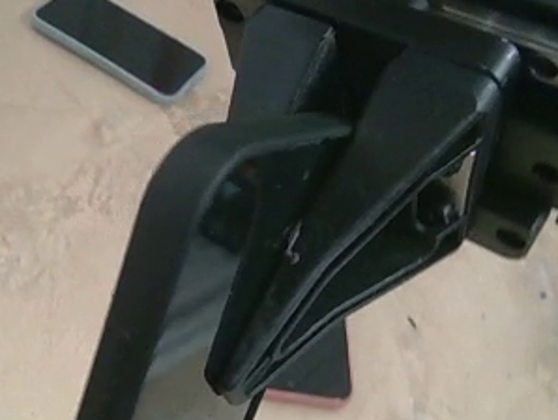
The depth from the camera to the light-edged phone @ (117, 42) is 63.0 cm.
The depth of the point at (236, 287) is 13.4 cm.
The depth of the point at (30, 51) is 60.5 cm.
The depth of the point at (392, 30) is 15.3 cm.
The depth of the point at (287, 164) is 12.9 cm.
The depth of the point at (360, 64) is 16.2 cm.
